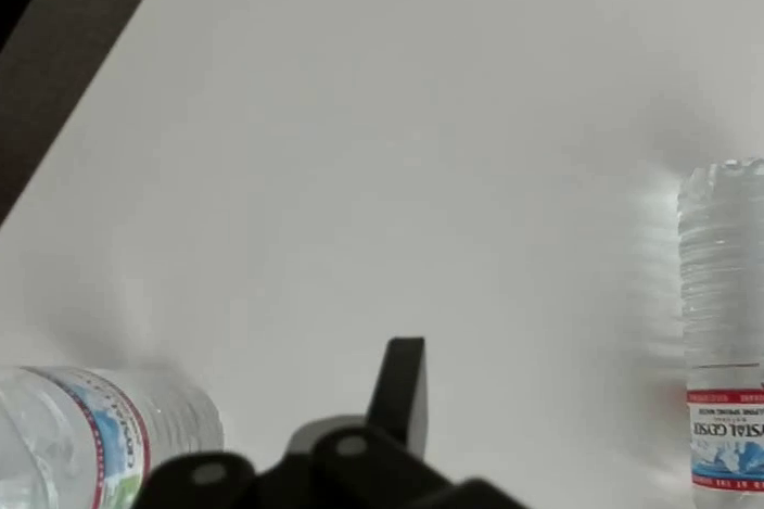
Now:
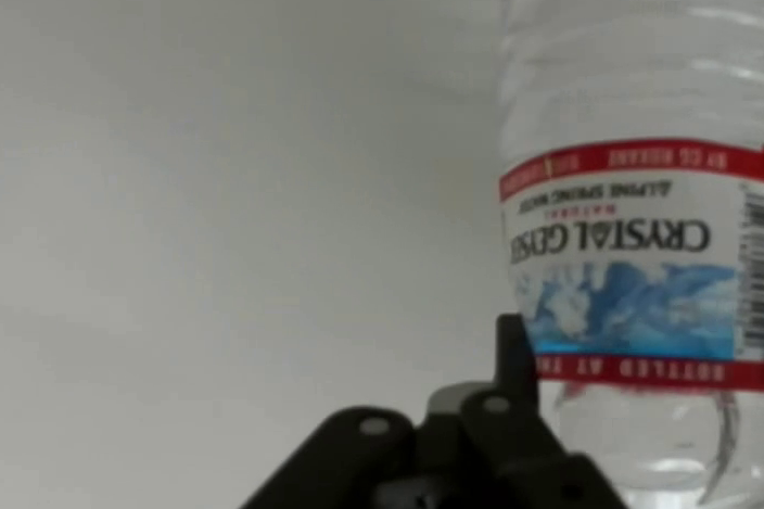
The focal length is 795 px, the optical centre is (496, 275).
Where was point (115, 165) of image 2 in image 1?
[485, 297]
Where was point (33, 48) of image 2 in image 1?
[418, 231]
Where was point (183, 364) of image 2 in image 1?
[550, 417]
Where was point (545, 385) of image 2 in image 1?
moved
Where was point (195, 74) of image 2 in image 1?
[530, 235]
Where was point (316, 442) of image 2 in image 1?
on the gripper
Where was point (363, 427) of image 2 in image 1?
on the gripper
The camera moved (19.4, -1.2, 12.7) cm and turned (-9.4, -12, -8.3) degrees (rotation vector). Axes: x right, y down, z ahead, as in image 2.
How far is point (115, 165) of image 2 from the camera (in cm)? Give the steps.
Same point in image 1: (485, 297)
Lens distortion: small
With the camera's turn undone = (485, 297) rotated by (9.4, 12, 8.3) degrees = (660, 176)
Parallax in x = 660 - 115 = 545 px
Pixels from centre = 660 - 496 = 164 px
Depth = (focal length * move right - pixels from centre * move ahead) / parallax = (795 * 19.4 - 164 * 12.7) / 545 = (15423 - 2082.8) / 545 = 13340.2 / 545 = 24.5 cm
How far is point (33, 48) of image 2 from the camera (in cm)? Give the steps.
Same point in image 1: (418, 231)
Lens distortion: small
With the camera's turn undone = (418, 231) rotated by (9.4, 12, 8.3) degrees = (602, 99)
Parallax in x = 602 - 33 = 569 px
Pixels from centre = 602 - 496 = 106 px
Depth = (focal length * move right - pixels from centre * move ahead) / parallax = (795 * 19.4 - 106 * 12.7) / 569 = (15423 - 1346.2) / 569 = 14076.8 / 569 = 24.7 cm
